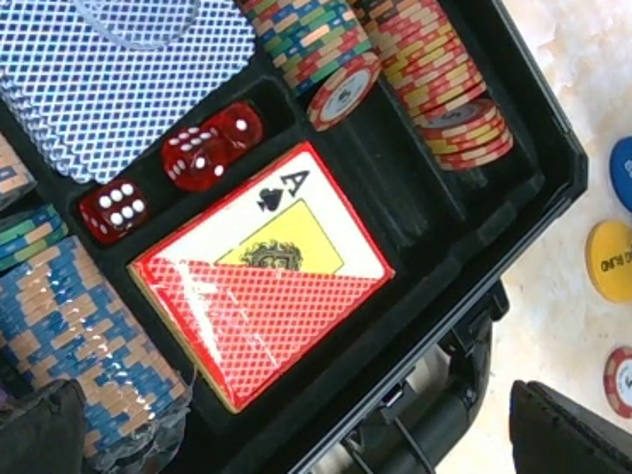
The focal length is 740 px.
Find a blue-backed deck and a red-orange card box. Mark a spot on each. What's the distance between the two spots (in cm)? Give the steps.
Blue-backed deck: pixel (97, 40), depth ≈ 25.3 cm
Red-orange card box: pixel (266, 297), depth ≈ 27.4 cm
Difference in the image plane ≈ 10.6 cm
Depth difference = 27.4 - 25.3 = 2.1 cm
Straight-line distance = √(difference in the image plane² + depth difference²) = √(10.6² + 2.1²) = 10.8 cm
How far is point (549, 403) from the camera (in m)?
0.127
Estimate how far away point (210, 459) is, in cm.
25.1
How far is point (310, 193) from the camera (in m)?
0.289
